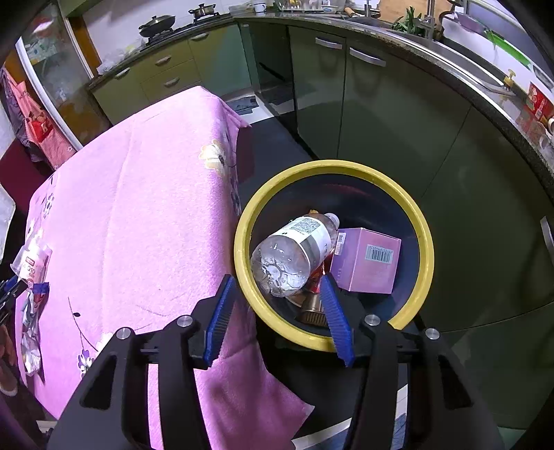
In this picture, how far from the camera is the point at x=238, y=369, in meters? Format: JSON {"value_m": 0.148}
Depth of the point at x=144, y=285 from the viewer, in meters? Format: JSON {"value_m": 0.174}
Any pink box in view? Format: JSON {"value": true}
Is a yellow-rimmed bin visible? Format: JSON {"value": true}
